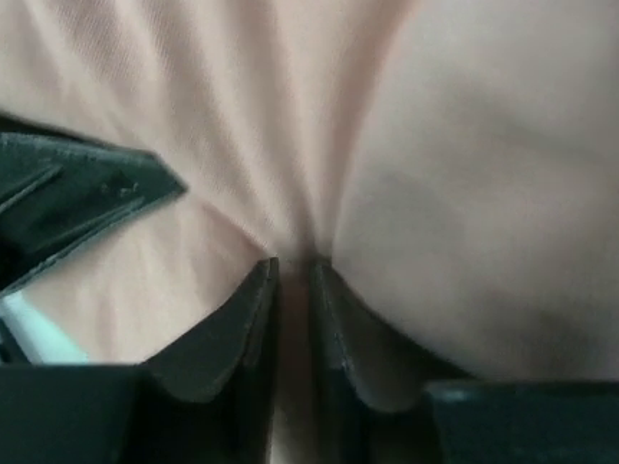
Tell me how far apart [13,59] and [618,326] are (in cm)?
15.3

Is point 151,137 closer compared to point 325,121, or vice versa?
point 325,121

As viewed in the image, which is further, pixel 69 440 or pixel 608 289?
pixel 608 289

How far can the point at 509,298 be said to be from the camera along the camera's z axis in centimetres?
9.8

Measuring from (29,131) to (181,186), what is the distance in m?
0.046

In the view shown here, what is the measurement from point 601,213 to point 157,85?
0.101 metres

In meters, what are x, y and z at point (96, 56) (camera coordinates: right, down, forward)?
(-0.053, -0.044, 0.137)

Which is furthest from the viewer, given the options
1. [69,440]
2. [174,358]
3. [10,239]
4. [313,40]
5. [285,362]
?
[10,239]

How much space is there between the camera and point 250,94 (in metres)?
0.123

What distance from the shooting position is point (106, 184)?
158mm

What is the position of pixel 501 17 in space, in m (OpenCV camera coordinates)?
(0.029, -0.032, 0.083)

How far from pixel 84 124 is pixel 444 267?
104 millimetres

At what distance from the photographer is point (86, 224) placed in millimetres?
168

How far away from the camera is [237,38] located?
120mm

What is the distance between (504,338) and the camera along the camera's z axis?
10.2 cm

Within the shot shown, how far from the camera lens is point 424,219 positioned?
0.106 meters

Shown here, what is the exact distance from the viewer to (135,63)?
135 mm

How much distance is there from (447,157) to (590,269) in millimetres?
29

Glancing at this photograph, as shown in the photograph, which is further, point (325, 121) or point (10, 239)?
point (10, 239)

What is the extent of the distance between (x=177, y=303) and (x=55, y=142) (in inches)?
2.27

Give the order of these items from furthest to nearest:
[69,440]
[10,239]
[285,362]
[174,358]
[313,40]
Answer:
[10,239] > [285,362] > [313,40] > [174,358] > [69,440]

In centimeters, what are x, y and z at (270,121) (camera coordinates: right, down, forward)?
(-0.9, -2.4, 12.3)

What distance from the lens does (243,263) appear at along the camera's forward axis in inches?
5.77
